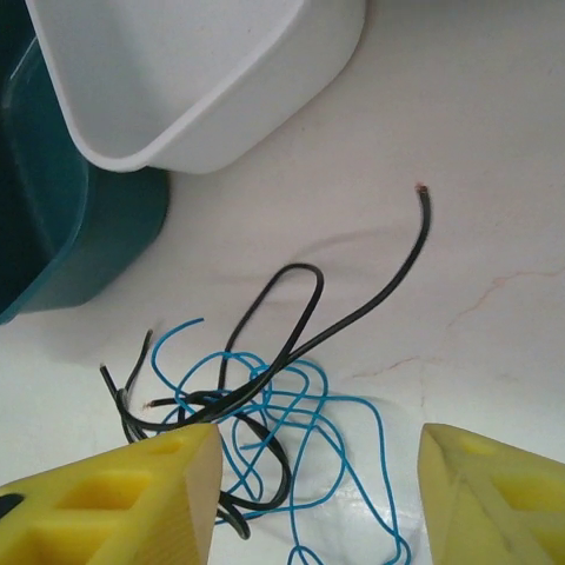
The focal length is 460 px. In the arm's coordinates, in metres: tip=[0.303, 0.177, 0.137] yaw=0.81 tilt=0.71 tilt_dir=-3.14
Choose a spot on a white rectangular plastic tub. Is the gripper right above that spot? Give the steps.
White rectangular plastic tub: pixel (177, 85)
Where the gripper would land: (465, 366)
Offset right in the image ≈ -0.171 m
Offset up in the image ≈ 0.159 m
Image right, in the arm's axes = (cos(yaw), sin(yaw)) = (cos(0.81), sin(0.81)) = (0.689, 0.724)
Image up, in the arm's axes = (-sin(yaw), cos(yaw)) = (-0.724, 0.689)
Move = offset right * image right + offset up * image up = -0.171 * (0.689, 0.724) + 0.159 * (-0.724, 0.689) = (-0.233, -0.014) m
Target = tip + move = (0.303, 0.177) + (-0.233, -0.014) = (0.070, 0.163) m
Length of the move = sqrt((-0.233)^2 + (-0.014)^2) = 0.233 m
Lined up (within 0.02 m)? 0.233 >= 0.02, so no
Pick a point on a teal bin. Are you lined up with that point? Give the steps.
Teal bin: pixel (42, 226)
Where the gripper would land: (465, 366)
Offset right in the image ≈ -0.325 m
Offset up in the image ≈ 0.084 m
Image right, in the arm's axes = (cos(yaw), sin(yaw)) = (cos(0.81), sin(0.81)) = (0.689, 0.724)
Image up, in the arm's axes = (-sin(yaw), cos(yaw)) = (-0.724, 0.689)
Move = offset right * image right + offset up * image up = -0.325 * (0.689, 0.724) + 0.084 * (-0.724, 0.689) = (-0.285, -0.177) m
Target = tip + move = (0.303, 0.177) + (-0.285, -0.177) = (0.018, 0.000) m
Length of the move = sqrt((-0.285)^2 + (-0.177)^2) = 0.335 m
Lined up (within 0.02 m)? 0.335 >= 0.02, so no
